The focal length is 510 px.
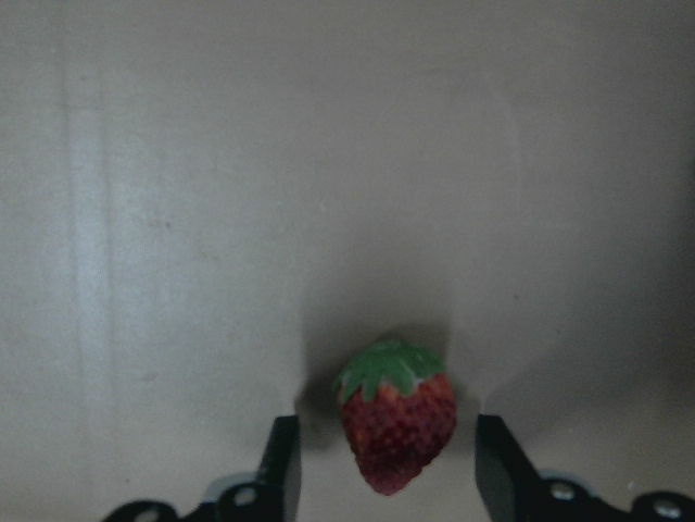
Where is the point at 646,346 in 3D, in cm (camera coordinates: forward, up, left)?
(14.6, -2.5, -8.6)

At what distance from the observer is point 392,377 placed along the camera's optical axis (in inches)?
5.21

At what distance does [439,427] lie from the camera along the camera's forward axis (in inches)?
5.19

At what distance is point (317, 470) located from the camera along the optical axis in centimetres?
16.1

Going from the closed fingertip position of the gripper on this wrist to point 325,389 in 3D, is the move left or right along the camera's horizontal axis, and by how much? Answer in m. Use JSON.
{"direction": "left", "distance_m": 0.019}

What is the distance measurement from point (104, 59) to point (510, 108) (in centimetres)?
10.6

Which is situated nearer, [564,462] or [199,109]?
[199,109]

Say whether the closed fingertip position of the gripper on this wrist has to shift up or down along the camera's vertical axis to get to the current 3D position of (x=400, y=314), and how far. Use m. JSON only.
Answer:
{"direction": "up", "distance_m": 0.042}

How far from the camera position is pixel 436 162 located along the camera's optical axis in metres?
0.134

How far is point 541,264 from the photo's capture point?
14.1 cm

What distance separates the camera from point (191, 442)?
0.523ft

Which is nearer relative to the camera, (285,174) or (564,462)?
(285,174)

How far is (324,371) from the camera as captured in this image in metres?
0.152

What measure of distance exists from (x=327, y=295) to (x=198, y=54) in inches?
2.84

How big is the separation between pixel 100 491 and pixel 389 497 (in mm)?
95

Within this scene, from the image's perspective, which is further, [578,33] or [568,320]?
[568,320]

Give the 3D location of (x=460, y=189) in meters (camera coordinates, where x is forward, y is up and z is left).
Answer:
(0.136, 0.019, -0.030)

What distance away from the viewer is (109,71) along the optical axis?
13.1 centimetres

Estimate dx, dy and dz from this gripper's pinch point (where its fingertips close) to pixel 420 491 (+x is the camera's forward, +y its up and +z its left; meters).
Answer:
(0.002, -0.016, -0.011)

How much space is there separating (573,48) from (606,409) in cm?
10.3

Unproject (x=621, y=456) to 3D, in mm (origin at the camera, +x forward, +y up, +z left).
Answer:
(156, -61, -84)

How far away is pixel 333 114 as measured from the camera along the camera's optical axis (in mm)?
132

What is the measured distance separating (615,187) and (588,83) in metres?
0.028

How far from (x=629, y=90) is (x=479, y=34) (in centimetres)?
4.1

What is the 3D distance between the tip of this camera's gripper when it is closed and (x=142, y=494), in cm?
8.2
